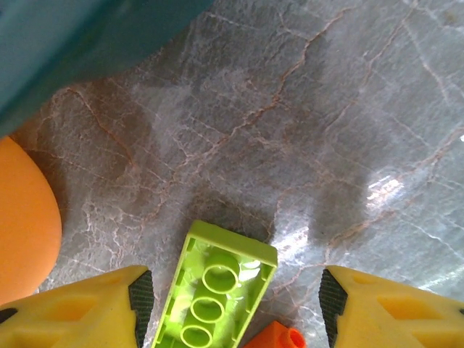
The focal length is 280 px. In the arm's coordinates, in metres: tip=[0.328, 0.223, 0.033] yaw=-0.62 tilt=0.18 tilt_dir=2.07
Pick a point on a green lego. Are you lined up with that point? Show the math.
Green lego: pixel (218, 291)
Where the gripper would land: (238, 269)
Gap right in the picture ≈ -0.007 m
Gap up in the picture ≈ -0.009 m
Picture right, in the arm's axes = (cos(yaw), sin(yaw)) = (cos(-0.62), sin(-0.62)) = (0.814, -0.581)
Picture up, in the arm's axes = (-sin(yaw), cos(yaw)) = (0.581, 0.814)
Move = gap right × picture right + gap up × picture up = -0.007 × (0.814, -0.581) + (-0.009) × (0.581, 0.814) = (-0.011, -0.003) m
Target = tip + move = (0.328, 0.223) + (-0.011, -0.003) = (0.317, 0.220) m
Distance to move = √((-0.011)² + (-0.003)²) = 0.011 m
Lined up (within 0.02 m)? 0.011 < 0.02, so yes
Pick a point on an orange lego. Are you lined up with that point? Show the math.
Orange lego: pixel (275, 337)
Where the gripper would land: (238, 269)
Gap right in the picture ≈ 0.014 m
Gap up in the picture ≈ -0.037 m
Picture right, in the arm's axes = (cos(yaw), sin(yaw)) = (cos(-0.62), sin(-0.62)) = (0.814, -0.581)
Picture up, in the arm's axes = (-sin(yaw), cos(yaw)) = (0.581, 0.814)
Move = gap right × picture right + gap up × picture up = 0.014 × (0.814, -0.581) + (-0.037) × (0.581, 0.814) = (-0.010, -0.038) m
Target = tip + move = (0.328, 0.223) + (-0.010, -0.038) = (0.318, 0.185) m
Distance to move = √((-0.010)² + (-0.038)²) = 0.039 m
Lined up (within 0.02 m)? 0.039 ≥ 0.02, so no
